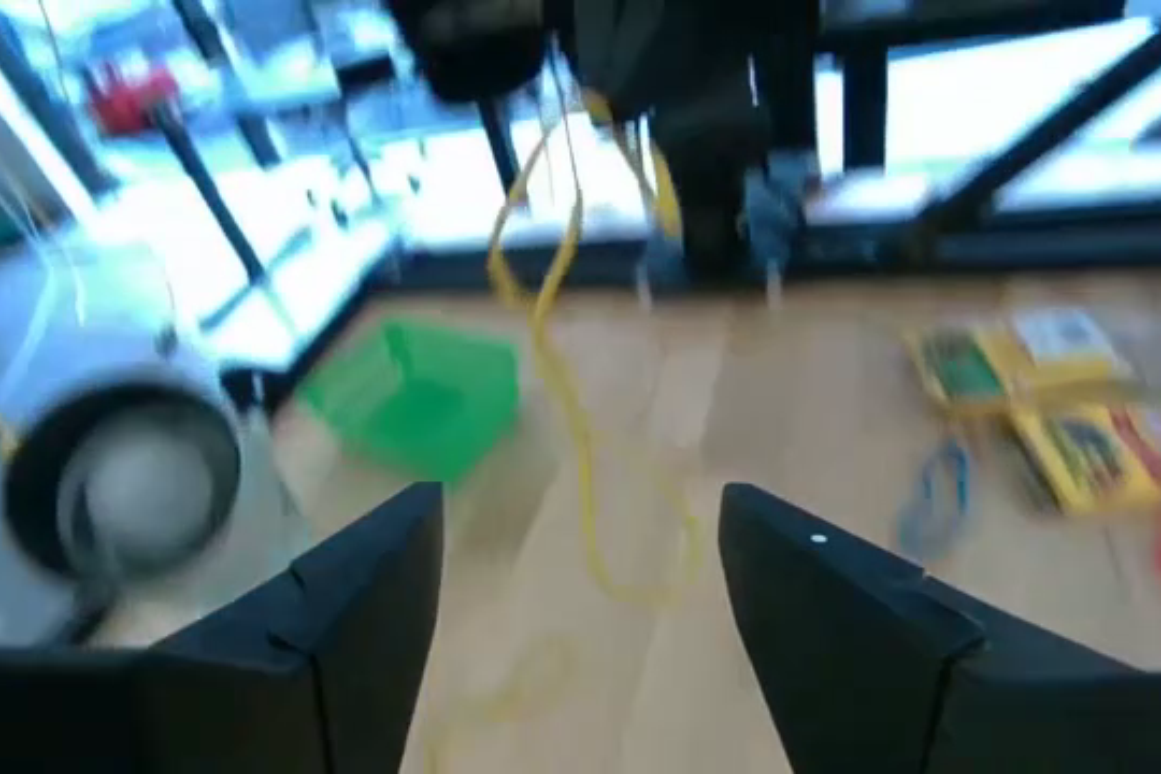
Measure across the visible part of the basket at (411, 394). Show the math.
Real size ≈ 16.6 cm
Edges: (313, 375), (512, 421)
Size in the image = √((512 − 313)² + (421 − 375)²) = 204 px
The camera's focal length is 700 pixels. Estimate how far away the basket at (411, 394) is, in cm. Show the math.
Distance = focal length × real size / size in the image = 700 × 16.6 / 204 = 57.0 cm
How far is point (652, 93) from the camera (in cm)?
15.9
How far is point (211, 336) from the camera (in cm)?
274.4
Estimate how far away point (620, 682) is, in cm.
35.6
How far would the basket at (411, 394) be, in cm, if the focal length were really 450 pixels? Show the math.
Distance = focal length × real size / size in the image = 450 × 16.6 / 204 = 36.6 cm
